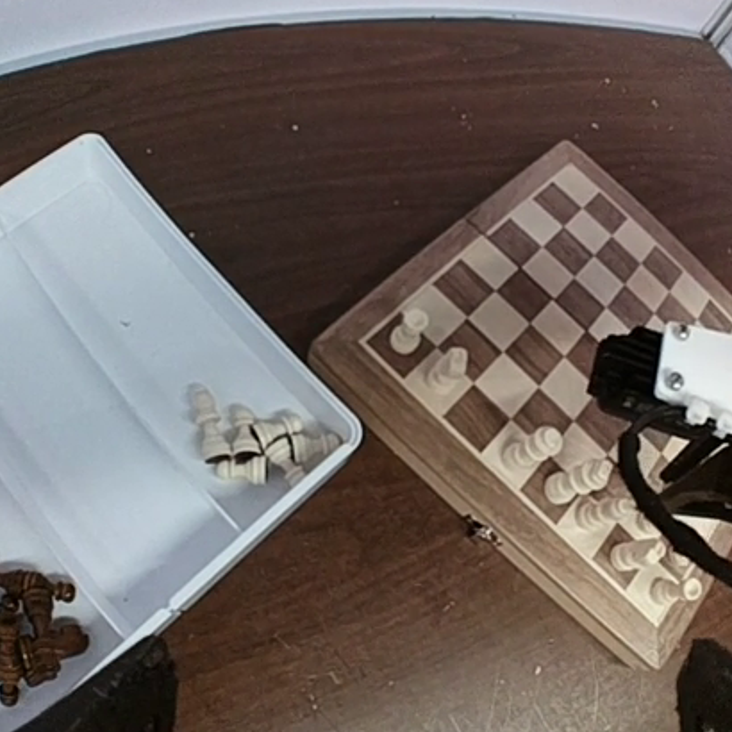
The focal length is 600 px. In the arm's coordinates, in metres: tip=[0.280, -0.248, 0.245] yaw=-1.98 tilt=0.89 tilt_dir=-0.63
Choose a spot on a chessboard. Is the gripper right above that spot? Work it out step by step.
Chessboard: pixel (559, 263)
Where the gripper would land: (313, 645)
Error right in the image ≈ 0.149 m
Error up in the image ≈ 0.250 m
Image right, in the arm's axes = (cos(yaw), sin(yaw)) = (cos(-1.98), sin(-1.98)) = (-0.398, -0.917)
Image up, in the arm's axes = (-sin(yaw), cos(yaw)) = (0.917, -0.398)
Move = error right × image right + error up × image up = 0.149 × (-0.398, -0.917) + 0.250 × (0.917, -0.398) = (0.170, -0.236) m
Goal = tip + move = (0.280, -0.248) + (0.170, -0.236) = (0.450, -0.484) m
Length of the move = √(0.170² + (-0.236)²) = 0.291 m
Lined up (within 0.02 m)? 0.291 ≥ 0.02, so no
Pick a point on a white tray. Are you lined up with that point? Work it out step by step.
White tray: pixel (33, 347)
Where the gripper would land: (313, 645)
Error right in the image ≈ -0.185 m
Error up in the image ≈ 0.151 m
Image right, in the arm's axes = (cos(yaw), sin(yaw)) = (cos(-1.98), sin(-1.98)) = (-0.398, -0.917)
Image up, in the arm's axes = (-sin(yaw), cos(yaw)) = (0.917, -0.398)
Move = error right × image right + error up × image up = -0.185 × (-0.398, -0.917) + 0.151 × (0.917, -0.398) = (0.212, 0.110) m
Goal = tip + move = (0.280, -0.248) + (0.212, 0.110) = (0.492, -0.138) m
Length of the move = √(0.212² + 0.110²) = 0.239 m
Lined up (within 0.02 m)? 0.239 ≥ 0.02, so no
